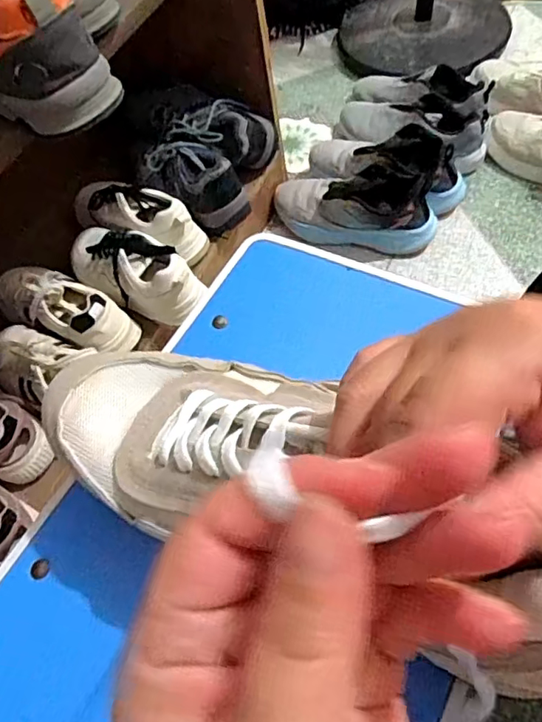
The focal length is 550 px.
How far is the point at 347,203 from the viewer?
898 millimetres

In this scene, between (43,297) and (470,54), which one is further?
(470,54)

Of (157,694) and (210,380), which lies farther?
(210,380)

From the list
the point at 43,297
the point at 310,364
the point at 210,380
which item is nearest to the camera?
the point at 210,380

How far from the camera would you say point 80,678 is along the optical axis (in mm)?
281

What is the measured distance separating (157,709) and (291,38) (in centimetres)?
151.2

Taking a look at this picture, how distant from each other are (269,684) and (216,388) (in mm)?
187

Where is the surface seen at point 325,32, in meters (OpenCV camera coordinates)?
(0.132, -0.801, 1.335)

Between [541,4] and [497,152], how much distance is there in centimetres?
50.4

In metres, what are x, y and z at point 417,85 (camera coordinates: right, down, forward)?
(0.275, -0.517, 1.027)

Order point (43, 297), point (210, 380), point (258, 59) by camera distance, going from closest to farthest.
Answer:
point (210, 380) → point (43, 297) → point (258, 59)

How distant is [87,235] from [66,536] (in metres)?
0.635

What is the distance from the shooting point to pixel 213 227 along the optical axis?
86.8cm

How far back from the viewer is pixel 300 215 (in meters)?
0.957

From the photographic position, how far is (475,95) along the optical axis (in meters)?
0.965

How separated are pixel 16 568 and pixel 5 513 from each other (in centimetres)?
32.5

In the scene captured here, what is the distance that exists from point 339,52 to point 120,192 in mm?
719

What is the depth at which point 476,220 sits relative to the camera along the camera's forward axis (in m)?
0.949

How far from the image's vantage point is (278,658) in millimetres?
96

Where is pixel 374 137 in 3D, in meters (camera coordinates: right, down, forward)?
(0.192, -0.417, 1.022)

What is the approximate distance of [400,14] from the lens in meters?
1.246

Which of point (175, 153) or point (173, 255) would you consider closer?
point (173, 255)

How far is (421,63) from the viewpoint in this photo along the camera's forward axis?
3.755ft
